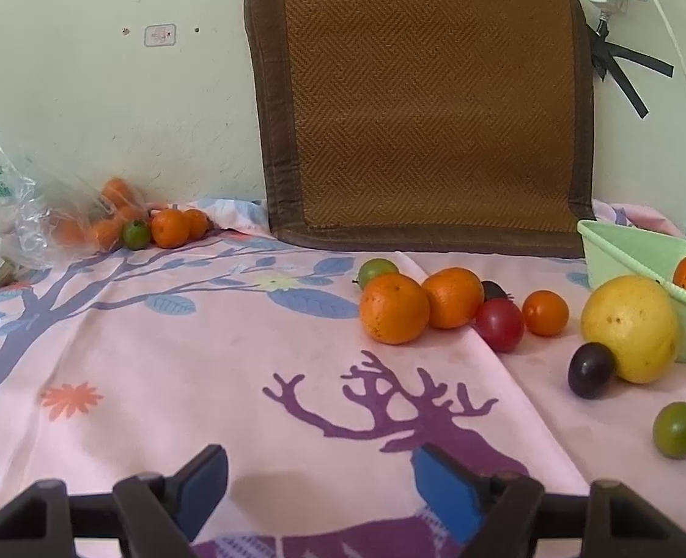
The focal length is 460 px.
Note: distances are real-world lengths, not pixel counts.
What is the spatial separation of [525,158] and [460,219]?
0.360 ft

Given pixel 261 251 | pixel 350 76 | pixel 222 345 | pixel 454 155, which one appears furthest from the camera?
pixel 454 155

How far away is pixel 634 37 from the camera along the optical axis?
1.454 ft

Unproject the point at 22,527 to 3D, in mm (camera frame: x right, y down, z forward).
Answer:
(-63, 46, 63)

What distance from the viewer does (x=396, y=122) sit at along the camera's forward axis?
0.450 meters

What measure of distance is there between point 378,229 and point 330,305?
16.2 cm

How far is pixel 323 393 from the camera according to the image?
0.205 meters

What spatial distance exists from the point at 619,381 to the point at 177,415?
0.234 meters

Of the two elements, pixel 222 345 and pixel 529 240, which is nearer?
pixel 222 345

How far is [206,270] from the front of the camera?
1.131 feet

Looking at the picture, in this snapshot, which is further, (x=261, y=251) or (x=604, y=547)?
(x=261, y=251)

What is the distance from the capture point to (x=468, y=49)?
42.7 cm

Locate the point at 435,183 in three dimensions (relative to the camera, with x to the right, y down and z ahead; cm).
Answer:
(9.8, -10.4, 47.7)

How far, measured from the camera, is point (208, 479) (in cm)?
11.4

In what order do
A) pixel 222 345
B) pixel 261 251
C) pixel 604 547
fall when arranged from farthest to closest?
pixel 261 251, pixel 222 345, pixel 604 547

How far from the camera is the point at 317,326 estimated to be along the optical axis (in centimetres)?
26.2

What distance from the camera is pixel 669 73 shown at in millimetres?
465

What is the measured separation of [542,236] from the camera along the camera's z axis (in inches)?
18.00

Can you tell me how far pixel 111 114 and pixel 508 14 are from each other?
43.3cm

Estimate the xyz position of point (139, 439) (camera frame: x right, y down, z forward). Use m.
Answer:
(-0.084, 0.064, 0.166)

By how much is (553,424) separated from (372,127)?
1.150 feet

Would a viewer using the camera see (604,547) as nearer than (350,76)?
Yes

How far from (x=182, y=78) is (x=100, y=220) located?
16.7 cm
